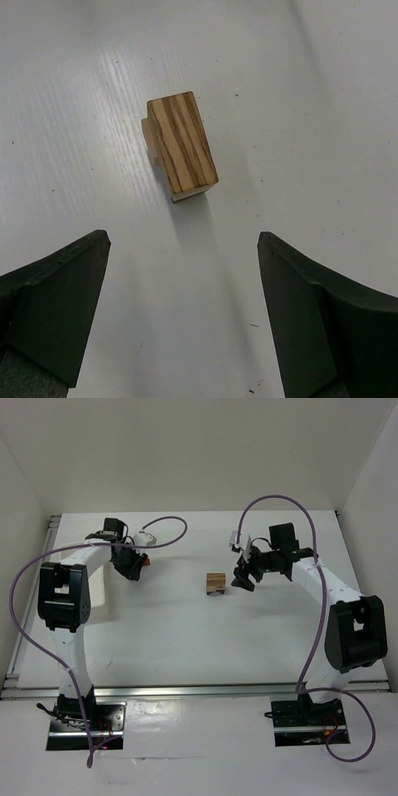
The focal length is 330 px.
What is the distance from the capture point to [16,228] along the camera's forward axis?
0.26 m

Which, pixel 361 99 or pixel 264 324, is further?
pixel 361 99

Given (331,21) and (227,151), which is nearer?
(227,151)

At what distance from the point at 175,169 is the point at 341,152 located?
186 millimetres

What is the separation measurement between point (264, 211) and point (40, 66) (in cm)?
23.2

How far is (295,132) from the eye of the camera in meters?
0.30

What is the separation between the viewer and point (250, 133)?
11.62 inches

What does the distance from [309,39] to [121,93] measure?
18.7 centimetres

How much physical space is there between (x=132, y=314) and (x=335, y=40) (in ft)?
1.04

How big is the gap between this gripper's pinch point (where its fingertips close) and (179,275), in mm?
136

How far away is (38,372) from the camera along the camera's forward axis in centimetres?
8.6

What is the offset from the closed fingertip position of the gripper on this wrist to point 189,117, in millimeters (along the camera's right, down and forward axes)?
(2, -68, 51)

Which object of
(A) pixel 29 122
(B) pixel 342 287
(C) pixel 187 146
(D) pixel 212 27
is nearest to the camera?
(B) pixel 342 287

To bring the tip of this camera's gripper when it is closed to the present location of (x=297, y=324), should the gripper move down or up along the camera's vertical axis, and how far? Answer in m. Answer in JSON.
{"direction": "down", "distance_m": 0.018}

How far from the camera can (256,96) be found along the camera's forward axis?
0.30 m

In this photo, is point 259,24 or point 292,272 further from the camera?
point 259,24

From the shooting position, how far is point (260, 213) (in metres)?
0.29

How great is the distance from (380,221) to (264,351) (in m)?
0.16

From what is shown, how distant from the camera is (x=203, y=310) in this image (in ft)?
0.91

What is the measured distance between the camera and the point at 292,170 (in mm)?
298

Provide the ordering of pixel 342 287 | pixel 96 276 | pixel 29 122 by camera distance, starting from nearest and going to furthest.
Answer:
pixel 342 287 → pixel 96 276 → pixel 29 122

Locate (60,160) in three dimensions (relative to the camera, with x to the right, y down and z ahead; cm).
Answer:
(-11.6, -3.2, 27.1)

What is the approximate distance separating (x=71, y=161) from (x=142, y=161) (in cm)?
5.9

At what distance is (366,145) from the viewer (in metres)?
0.31

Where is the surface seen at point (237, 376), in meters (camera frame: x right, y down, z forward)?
(0.033, 0.150, 0.275)

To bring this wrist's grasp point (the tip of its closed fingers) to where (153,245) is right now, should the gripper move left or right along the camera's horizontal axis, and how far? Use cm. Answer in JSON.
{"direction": "left", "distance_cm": 3.0}

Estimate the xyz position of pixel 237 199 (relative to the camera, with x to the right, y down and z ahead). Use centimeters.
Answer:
(3.4, 0.0, 28.9)
